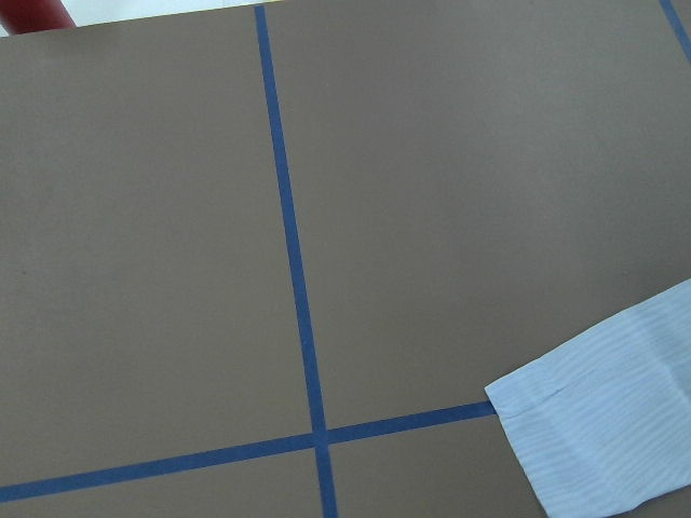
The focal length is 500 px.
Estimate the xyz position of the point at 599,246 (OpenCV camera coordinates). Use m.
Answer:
(0.204, -0.012, 0.403)

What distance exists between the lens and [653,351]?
37.5 cm

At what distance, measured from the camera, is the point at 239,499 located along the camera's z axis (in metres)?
0.34

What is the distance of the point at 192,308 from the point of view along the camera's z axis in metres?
0.38

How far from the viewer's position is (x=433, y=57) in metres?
0.46

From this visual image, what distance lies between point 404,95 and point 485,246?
0.510 feet

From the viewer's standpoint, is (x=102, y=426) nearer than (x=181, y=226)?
Yes

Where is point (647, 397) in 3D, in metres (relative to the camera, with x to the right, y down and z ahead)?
(0.218, 0.098, 0.363)

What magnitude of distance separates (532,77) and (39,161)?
17.18 inches

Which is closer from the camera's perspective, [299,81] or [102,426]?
[102,426]

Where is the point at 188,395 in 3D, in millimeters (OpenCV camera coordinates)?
(-113, 96, 360)

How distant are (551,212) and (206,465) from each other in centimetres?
32.7

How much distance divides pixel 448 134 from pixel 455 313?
0.521 ft

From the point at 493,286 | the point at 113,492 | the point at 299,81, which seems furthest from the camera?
the point at 299,81

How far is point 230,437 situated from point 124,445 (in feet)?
0.24

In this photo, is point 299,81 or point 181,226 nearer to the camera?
point 181,226

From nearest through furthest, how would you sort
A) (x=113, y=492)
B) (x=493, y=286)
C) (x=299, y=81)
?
1. (x=113, y=492)
2. (x=493, y=286)
3. (x=299, y=81)

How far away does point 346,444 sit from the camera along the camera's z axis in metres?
0.35

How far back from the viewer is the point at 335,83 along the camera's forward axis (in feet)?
1.48

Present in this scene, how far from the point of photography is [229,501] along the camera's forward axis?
33.8cm

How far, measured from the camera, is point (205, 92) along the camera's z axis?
44.5cm

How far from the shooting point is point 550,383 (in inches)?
14.38

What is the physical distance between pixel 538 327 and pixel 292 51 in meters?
0.32
